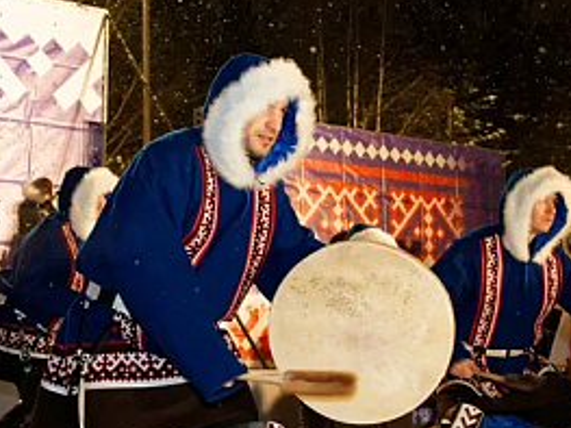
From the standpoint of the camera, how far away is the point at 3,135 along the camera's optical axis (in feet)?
32.9

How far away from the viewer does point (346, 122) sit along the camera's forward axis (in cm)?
2943

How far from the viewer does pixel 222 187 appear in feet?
12.1

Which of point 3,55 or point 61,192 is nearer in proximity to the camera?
point 61,192

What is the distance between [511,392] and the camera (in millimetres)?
5605

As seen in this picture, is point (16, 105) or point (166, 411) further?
point (16, 105)

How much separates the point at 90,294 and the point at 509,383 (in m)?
2.34

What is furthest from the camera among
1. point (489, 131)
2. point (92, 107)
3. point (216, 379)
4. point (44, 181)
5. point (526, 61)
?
point (526, 61)

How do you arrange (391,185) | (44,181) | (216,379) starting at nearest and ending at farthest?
(216,379), (44,181), (391,185)

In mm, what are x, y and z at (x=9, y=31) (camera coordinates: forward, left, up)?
(10163, 2216, 1464)

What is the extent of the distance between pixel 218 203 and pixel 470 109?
28329 mm

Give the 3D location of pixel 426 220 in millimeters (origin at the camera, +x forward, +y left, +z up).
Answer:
(13448, -1470, -72)

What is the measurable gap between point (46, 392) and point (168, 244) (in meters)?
0.81

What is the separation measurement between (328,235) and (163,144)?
8864mm

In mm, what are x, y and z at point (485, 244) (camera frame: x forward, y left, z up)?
(5822, -900, -139)

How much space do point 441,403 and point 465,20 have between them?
116 ft

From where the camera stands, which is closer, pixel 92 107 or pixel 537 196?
pixel 537 196

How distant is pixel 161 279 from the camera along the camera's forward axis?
3367mm

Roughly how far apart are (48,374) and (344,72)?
2647 centimetres

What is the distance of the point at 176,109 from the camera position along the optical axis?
30500 millimetres

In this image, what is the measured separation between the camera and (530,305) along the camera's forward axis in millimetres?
5832

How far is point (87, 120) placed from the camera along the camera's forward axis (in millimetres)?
10665

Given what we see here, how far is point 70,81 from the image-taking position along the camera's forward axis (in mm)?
10527
